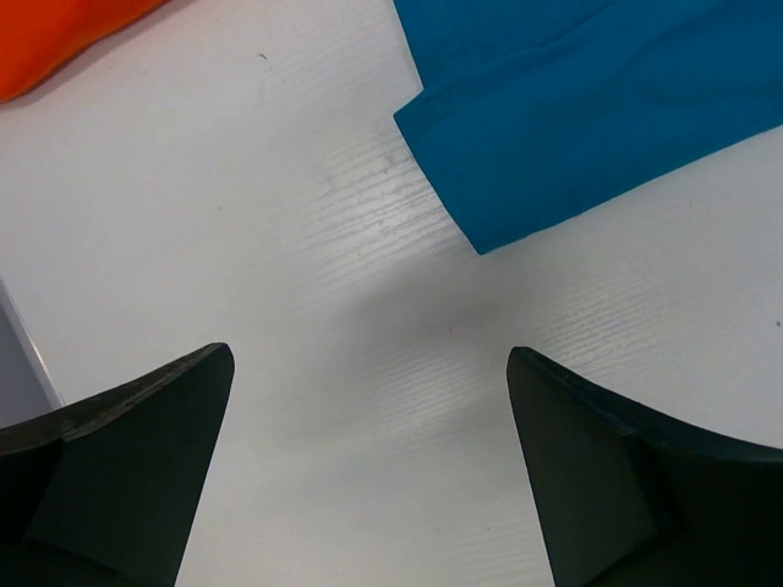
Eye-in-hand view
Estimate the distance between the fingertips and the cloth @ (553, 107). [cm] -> Approximately 12.6 cm
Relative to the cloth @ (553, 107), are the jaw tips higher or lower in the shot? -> Lower
